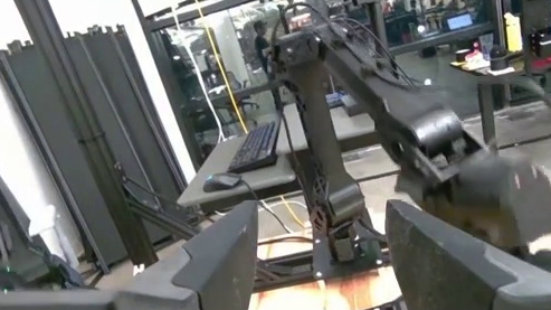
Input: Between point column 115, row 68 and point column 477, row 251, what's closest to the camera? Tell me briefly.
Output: That would be point column 477, row 251.
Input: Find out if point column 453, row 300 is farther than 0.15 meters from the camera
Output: no
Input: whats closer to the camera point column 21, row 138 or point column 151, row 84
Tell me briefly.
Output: Point column 21, row 138 is nearer.
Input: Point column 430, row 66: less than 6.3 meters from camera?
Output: yes
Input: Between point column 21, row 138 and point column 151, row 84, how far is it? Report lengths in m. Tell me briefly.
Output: Estimated: 1.17 meters.
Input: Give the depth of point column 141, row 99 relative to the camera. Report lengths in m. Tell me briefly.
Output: Approximately 3.29 meters.
